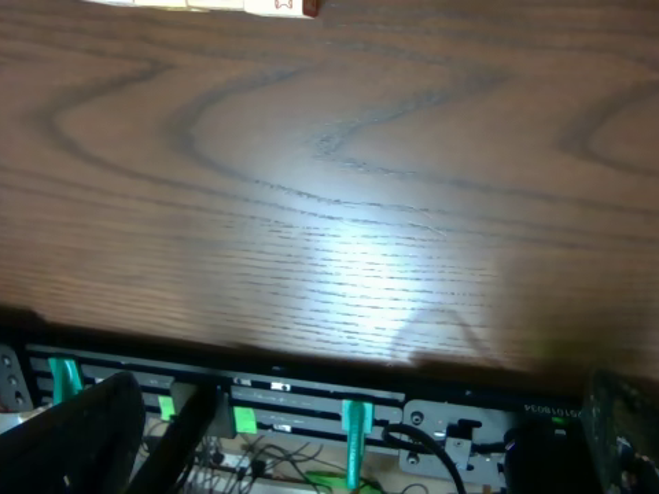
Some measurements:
Operator: Give me the depth of the surface at column 408, row 55. Answer in centimeters. Round it.
Robot: 24cm.
Operator: How far away from the viewer does the surface at column 309, row 331 sit? Answer in centimeters. Round it.
Robot: 32cm.
Operator: Between the surface at column 14, row 44 and the surface at column 309, row 331, how far is it? Answer in centimeters. Round it.
Robot: 26cm.
Operator: Note to self: check how much farther the surface at column 320, row 469 is from the camera than the surface at column 14, row 44. Answer in centimeters. Round it.
Robot: 8cm.
Operator: I need the actual distance from the surface at column 320, row 469 to the surface at column 615, row 235, not the on-screen one. Answer in centimeters. Round it.
Robot: 28cm.
Operator: What distance is the surface at column 600, row 73 from the camera at? Answer in centimeters. Round it.
Robot: 22cm.
Operator: Estimate how far from the lens the surface at column 615, row 235 is. Answer in centimeters. Round it.
Robot: 25cm.
